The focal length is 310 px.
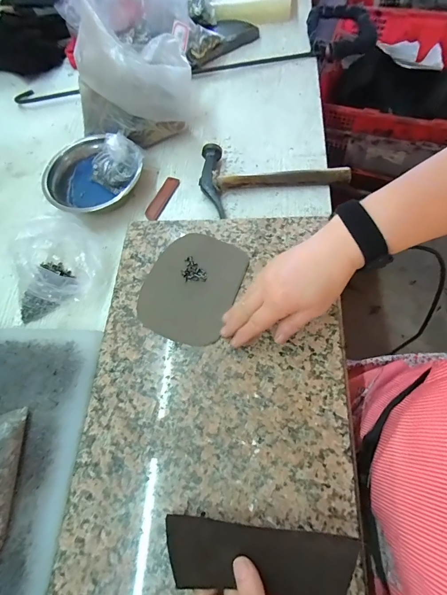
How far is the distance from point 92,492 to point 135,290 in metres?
0.237

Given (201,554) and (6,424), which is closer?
(201,554)

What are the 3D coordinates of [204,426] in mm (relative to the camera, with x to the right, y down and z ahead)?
(-21, 144, 347)

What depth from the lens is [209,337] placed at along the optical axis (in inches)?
15.32

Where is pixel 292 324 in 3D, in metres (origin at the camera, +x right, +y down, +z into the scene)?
(0.072, 0.028, 0.325)

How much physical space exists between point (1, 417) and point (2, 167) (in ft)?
1.616

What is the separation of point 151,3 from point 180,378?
2.226ft

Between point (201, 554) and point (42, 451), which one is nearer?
point (201, 554)

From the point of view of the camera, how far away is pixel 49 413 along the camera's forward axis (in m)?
0.364

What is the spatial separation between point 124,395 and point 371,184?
1.059m

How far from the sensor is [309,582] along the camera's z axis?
25.3 centimetres

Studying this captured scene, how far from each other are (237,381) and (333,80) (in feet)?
3.124

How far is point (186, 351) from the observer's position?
38.5cm

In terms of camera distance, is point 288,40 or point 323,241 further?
point 288,40

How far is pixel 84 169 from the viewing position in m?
0.562

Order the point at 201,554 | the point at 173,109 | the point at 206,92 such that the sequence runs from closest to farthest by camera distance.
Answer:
the point at 201,554 < the point at 173,109 < the point at 206,92

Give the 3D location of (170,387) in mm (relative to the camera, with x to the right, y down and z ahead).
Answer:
(-62, 105, 368)

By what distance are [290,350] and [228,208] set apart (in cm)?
25.8

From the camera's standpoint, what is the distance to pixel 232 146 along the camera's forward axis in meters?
0.561

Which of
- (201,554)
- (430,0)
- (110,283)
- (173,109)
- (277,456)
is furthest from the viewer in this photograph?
(430,0)

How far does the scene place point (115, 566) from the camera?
0.303m

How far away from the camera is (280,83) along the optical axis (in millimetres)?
628

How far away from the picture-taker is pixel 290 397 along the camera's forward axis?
34.9 cm
